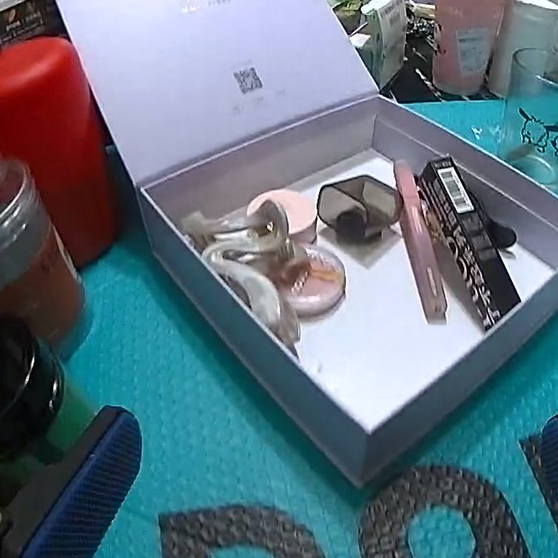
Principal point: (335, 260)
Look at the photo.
<question>Assuming the axes x right, y down, z forward, what is the location of the pink tube in m relative to the camera?</question>
<answer>[0.058, -0.010, 0.339]</answer>
<question>Assuming the axes x right, y down, z forward, what is the location of the pink compacts in m relative to the camera?</question>
<answer>[-0.014, 0.007, 0.330]</answer>
